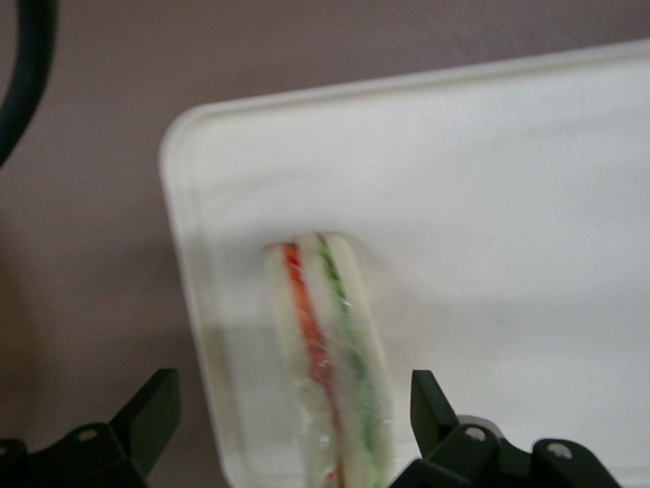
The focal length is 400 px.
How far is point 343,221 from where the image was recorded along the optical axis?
23.3cm

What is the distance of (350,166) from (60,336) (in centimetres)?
23.4

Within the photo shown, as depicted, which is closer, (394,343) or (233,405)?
(394,343)

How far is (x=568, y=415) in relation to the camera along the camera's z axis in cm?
24.5

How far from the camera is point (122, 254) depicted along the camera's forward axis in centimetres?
25.6

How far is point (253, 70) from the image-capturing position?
22.2 cm

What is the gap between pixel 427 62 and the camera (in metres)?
0.21

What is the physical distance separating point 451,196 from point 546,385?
133mm

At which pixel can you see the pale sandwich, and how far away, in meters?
[330, 356], 0.189 meters

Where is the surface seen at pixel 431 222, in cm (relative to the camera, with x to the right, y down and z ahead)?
(6.0, -1.6, 22.8)

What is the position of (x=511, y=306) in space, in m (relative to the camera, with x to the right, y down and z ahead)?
(0.109, 0.034, 0.234)

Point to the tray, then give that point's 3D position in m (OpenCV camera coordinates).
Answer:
[509,193], at (0.102, -0.031, 0.220)

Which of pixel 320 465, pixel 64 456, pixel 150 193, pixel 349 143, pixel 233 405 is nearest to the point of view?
pixel 64 456

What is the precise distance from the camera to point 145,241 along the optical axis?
0.827 ft

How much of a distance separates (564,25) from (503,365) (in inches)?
7.52

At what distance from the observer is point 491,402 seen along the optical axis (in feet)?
0.81

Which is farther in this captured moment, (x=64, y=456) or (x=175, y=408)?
(x=175, y=408)

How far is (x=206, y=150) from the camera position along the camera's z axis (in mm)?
232

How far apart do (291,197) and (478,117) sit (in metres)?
0.11
